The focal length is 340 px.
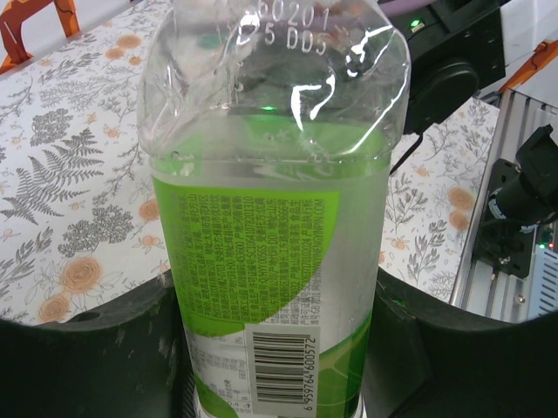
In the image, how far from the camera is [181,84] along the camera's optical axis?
6.9 cm

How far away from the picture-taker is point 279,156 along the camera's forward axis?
0.06 metres

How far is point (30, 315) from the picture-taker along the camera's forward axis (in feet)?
1.13

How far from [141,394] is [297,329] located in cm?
3.6

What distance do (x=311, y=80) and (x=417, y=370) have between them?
0.06 meters

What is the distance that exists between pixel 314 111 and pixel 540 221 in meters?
0.53

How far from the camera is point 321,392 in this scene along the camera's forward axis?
8.6cm

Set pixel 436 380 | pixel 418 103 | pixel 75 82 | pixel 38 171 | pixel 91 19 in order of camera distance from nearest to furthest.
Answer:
pixel 436 380
pixel 418 103
pixel 38 171
pixel 75 82
pixel 91 19

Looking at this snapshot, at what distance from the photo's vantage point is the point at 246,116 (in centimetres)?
6.5

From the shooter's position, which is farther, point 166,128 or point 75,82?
point 75,82

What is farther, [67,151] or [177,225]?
[67,151]

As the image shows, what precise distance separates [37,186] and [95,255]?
0.13 meters

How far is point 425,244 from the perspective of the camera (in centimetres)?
44.8

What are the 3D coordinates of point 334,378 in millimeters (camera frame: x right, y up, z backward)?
(15, -42, -85)

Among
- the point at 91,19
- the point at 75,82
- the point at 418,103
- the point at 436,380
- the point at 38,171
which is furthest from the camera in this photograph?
the point at 91,19

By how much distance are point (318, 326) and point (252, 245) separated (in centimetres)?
2.5

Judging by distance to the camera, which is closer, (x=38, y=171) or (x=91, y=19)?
(x=38, y=171)

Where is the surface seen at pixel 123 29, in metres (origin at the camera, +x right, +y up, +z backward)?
(-0.277, 0.329, -0.616)

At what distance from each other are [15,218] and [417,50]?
1.476 ft

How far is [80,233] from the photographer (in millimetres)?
398

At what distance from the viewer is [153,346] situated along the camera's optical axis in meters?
0.08

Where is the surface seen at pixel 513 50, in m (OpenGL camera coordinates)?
(0.140, 0.094, -0.198)

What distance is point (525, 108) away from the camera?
634 millimetres
